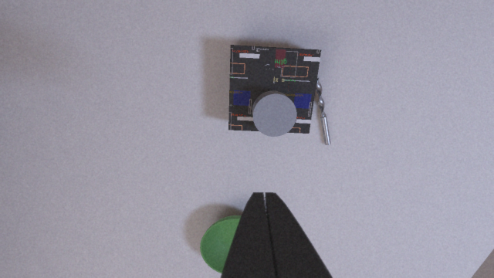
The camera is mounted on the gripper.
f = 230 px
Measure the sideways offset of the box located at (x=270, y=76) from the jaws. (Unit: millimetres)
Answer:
19 mm right
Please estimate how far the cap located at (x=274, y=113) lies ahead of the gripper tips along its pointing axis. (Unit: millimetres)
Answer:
164 mm
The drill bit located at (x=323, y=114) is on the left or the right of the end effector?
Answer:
right
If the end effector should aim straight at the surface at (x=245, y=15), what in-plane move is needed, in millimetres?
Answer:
15 mm left; 135 mm up
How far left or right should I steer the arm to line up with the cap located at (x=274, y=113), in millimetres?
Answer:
23 mm right
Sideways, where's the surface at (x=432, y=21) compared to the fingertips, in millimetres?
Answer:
254 mm right
